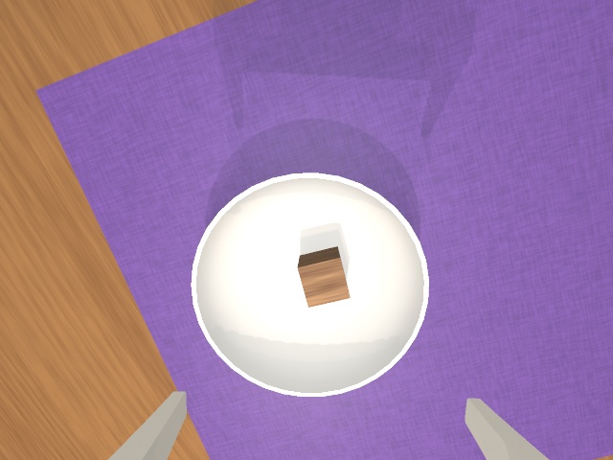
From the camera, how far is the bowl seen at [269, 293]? Around 260 mm.
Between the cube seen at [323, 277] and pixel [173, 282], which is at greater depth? Pixel [173, 282].
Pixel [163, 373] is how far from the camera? Around 283 mm.
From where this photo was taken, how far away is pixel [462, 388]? Around 277 mm.
